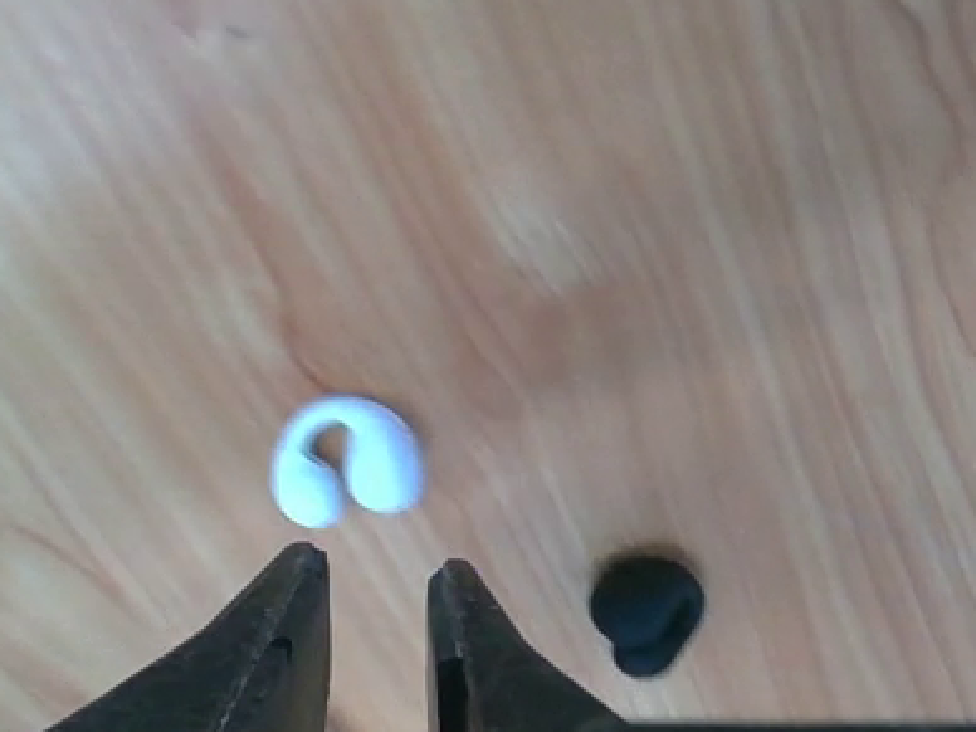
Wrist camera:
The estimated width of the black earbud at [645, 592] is 0.022 m.
